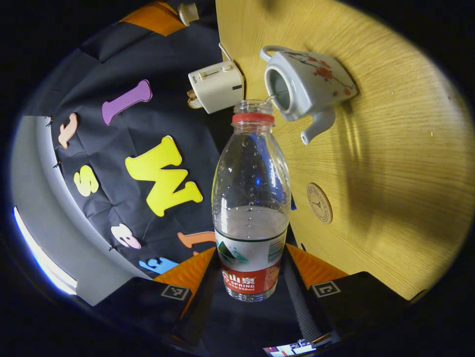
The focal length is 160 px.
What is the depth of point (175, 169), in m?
0.59
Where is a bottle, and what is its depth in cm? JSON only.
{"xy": [251, 180], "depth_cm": 9.4}
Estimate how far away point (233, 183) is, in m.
0.10
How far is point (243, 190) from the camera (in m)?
0.09
